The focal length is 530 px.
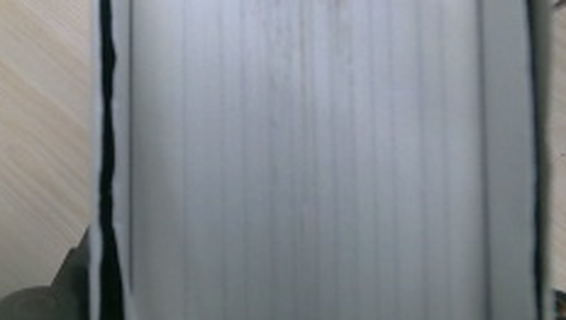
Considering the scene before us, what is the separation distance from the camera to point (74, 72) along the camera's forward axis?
28.3 cm

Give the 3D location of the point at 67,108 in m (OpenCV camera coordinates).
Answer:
(-0.120, -0.029, 0.282)

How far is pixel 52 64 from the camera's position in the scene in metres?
0.283

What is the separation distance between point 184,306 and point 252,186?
17mm

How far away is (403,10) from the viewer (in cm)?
6.6

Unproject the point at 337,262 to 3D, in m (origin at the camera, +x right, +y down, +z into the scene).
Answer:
(0.006, 0.012, 0.065)

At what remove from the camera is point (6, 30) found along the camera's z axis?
0.927 feet

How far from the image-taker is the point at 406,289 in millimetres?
66

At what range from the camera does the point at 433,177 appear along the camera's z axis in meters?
0.066

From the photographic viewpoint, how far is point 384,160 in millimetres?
66

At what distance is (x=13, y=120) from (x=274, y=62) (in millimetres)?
261

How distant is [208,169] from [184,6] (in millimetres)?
20

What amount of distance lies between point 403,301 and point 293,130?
0.025 m

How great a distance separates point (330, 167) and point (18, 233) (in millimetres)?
263

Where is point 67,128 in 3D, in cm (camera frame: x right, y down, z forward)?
(-12.0, -1.8, 28.1)

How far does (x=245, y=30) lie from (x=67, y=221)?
24.6 centimetres

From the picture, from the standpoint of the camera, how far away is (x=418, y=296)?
6.6 centimetres

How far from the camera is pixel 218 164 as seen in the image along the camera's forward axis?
65 millimetres
